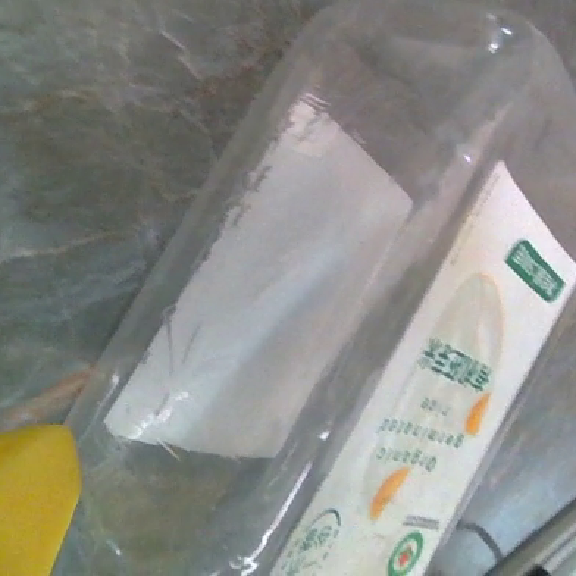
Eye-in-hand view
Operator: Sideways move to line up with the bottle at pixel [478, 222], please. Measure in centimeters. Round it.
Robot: right 2
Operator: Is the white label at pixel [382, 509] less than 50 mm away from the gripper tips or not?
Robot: Yes.
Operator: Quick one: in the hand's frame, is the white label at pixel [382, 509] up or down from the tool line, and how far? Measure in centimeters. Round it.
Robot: down 3
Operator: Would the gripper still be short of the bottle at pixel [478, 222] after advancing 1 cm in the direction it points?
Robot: Yes.
